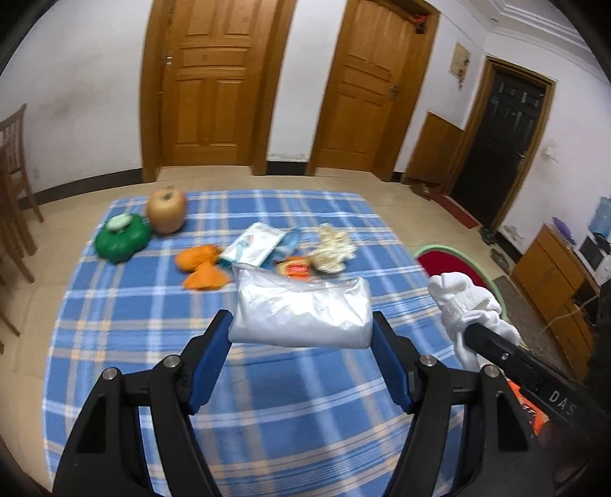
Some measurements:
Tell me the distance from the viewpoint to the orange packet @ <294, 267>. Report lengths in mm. 287 mm
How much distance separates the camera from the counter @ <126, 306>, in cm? 21.0 cm
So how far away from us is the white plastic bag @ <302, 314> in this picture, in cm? 10.3 cm
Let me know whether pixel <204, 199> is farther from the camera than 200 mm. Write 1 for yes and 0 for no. 1
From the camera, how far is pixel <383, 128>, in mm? 2092 mm
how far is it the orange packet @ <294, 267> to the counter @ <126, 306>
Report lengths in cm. 21.3 cm
